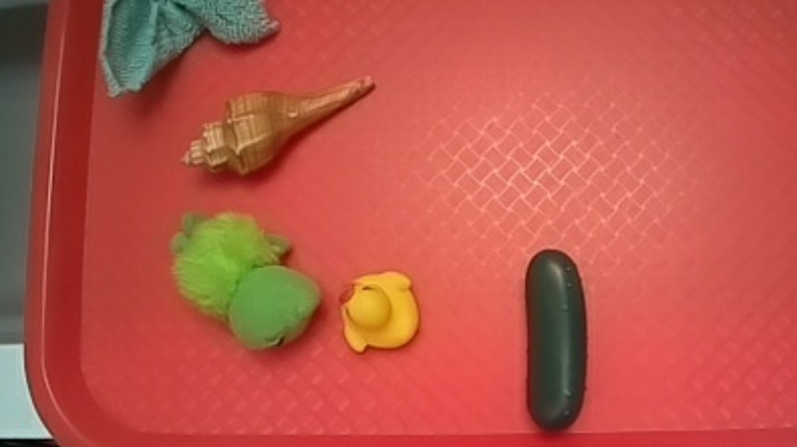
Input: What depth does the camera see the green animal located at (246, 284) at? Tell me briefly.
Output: 10.4 inches from the camera.
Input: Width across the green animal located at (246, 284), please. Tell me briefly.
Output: Around 1.6 inches, I'd say.
